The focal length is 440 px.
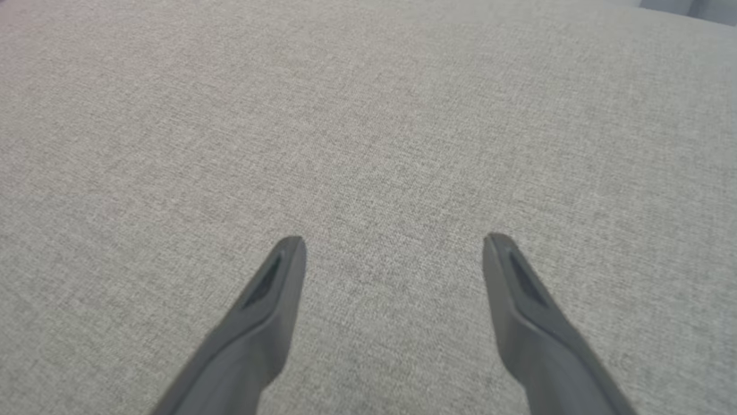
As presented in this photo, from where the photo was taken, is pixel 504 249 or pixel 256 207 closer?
pixel 504 249

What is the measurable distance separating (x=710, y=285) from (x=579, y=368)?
10.1 centimetres

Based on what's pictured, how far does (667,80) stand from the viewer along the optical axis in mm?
205

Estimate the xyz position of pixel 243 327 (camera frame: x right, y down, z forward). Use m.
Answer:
(-0.022, 0.021, 0.077)

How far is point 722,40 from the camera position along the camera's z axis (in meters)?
0.23

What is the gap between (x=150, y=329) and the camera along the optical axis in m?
0.15

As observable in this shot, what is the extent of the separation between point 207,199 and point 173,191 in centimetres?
1.7

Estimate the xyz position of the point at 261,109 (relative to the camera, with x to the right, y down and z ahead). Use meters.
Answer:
(-0.052, -0.048, 0.218)

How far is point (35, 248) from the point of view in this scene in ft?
0.60

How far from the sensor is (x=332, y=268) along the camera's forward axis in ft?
0.51

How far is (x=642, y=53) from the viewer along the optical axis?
223 millimetres

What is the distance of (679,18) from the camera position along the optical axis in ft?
0.84

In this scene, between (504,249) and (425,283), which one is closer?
(504,249)

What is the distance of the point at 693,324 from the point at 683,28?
0.20m

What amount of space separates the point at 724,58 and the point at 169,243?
279 mm

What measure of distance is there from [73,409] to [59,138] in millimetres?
142

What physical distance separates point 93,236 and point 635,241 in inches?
8.05

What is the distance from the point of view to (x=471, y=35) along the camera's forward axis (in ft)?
0.81

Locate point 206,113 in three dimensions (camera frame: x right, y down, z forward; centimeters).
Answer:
(-8.0, -4.6, 22.1)

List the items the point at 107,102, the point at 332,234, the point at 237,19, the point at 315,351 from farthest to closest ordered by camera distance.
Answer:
the point at 237,19, the point at 107,102, the point at 332,234, the point at 315,351

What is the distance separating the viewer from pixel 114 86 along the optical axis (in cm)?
24.8

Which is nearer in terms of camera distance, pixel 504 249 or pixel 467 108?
pixel 504 249

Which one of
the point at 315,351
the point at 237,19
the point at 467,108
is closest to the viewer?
the point at 315,351
